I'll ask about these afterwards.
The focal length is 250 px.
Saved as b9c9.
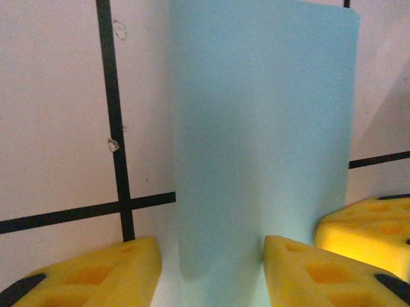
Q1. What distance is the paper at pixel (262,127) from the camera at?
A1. 10.2 cm

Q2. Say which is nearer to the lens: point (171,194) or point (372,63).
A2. Point (171,194)

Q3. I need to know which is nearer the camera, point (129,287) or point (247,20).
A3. Point (129,287)

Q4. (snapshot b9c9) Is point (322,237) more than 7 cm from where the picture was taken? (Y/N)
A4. Y

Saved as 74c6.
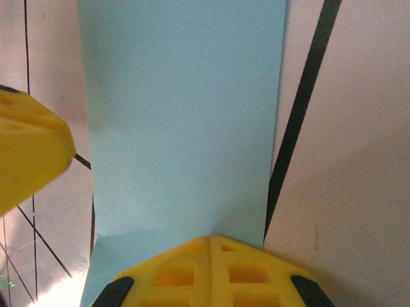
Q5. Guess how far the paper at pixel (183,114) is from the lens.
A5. 9.4 cm

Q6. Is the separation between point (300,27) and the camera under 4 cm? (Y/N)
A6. N

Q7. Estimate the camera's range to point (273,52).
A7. 6.9 cm

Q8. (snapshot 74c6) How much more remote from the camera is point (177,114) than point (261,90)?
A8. 2.2 cm

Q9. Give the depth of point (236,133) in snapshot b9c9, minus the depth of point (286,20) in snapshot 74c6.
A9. 3.2 cm

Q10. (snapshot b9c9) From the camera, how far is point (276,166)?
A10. 10.7 cm

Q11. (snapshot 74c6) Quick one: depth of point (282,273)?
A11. 6.3 cm

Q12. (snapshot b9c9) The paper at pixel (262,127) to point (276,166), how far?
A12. 1.8 cm

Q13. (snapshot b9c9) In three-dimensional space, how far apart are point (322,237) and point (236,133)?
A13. 6.4 cm

